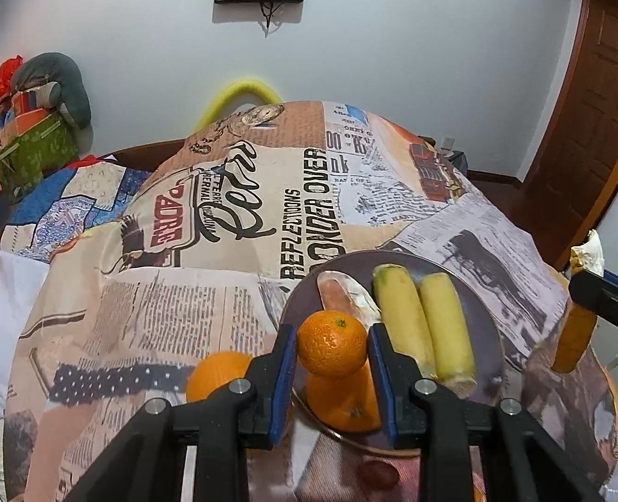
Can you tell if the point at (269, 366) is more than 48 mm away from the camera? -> Yep.
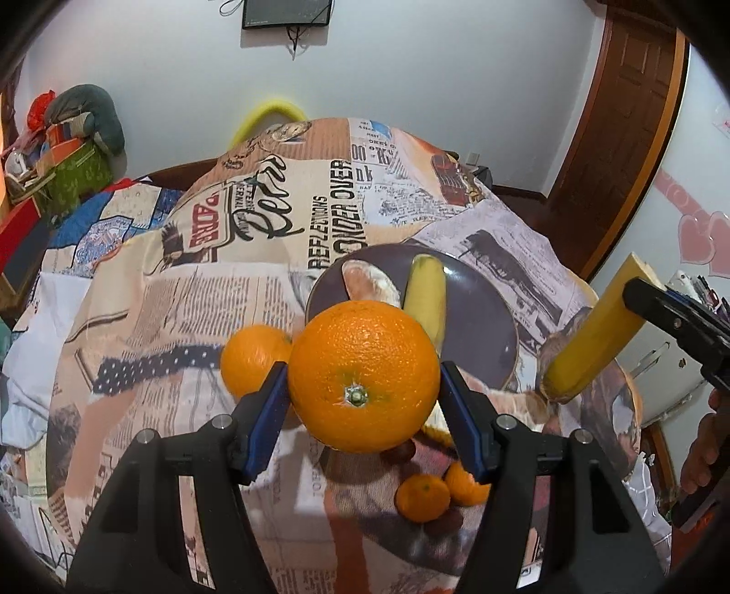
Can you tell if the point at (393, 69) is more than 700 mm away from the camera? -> Yep.
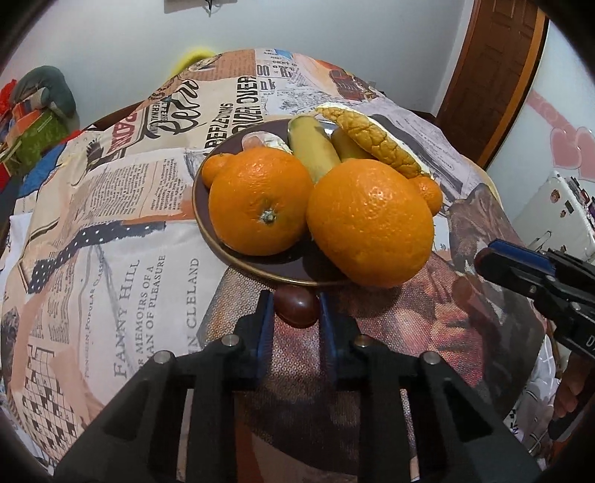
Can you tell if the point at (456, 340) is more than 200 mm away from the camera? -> Nope.
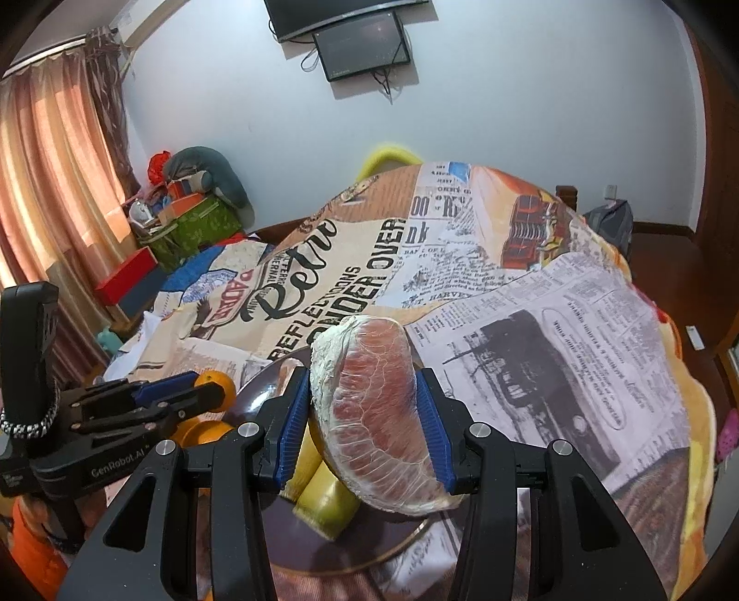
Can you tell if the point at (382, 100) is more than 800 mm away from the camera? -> Yep.
